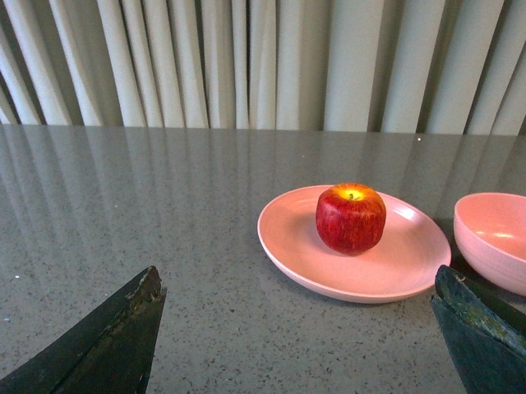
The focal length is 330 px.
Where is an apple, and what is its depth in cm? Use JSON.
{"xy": [352, 218], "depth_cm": 31.0}
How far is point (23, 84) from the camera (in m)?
0.69
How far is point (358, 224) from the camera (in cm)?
31.1
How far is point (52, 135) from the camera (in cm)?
67.9
